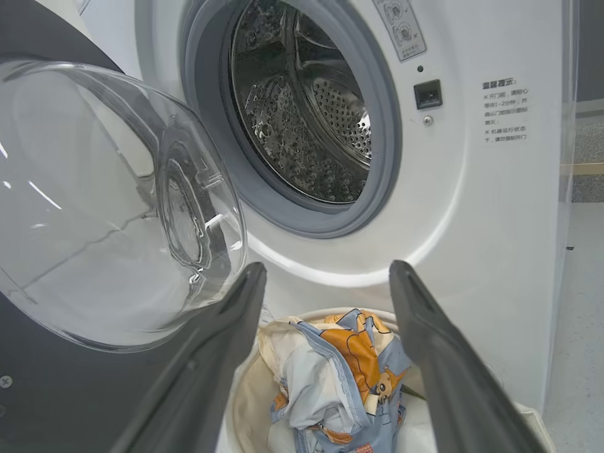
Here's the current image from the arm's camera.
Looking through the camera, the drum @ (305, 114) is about 73.2 cm away.
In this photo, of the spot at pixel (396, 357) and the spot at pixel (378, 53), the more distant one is the spot at pixel (396, 357).
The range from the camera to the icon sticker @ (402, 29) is 24.7 cm.
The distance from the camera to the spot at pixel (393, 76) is 27.4 cm.
